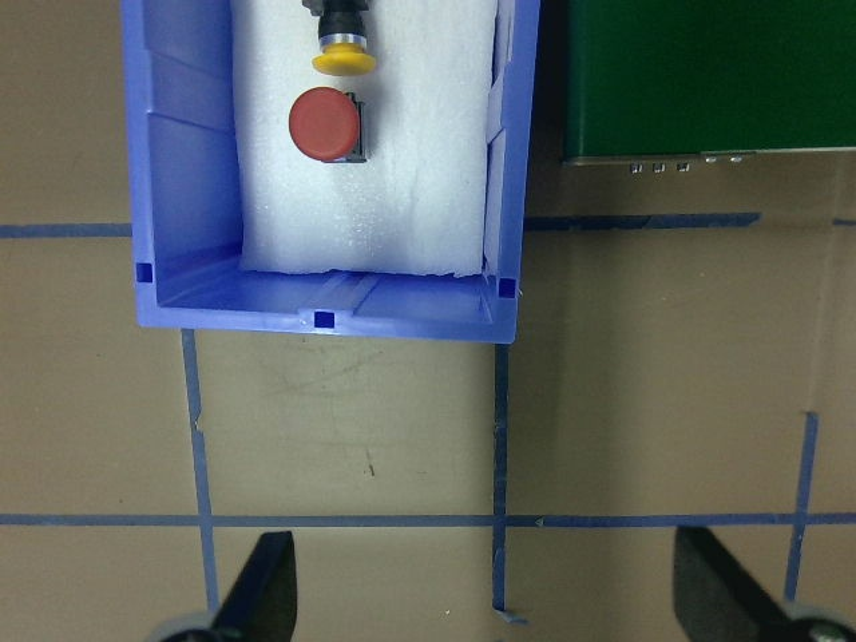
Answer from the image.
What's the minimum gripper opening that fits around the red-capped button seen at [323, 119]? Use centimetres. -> 3.7 cm.
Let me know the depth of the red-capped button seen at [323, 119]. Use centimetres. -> 33.3 cm.
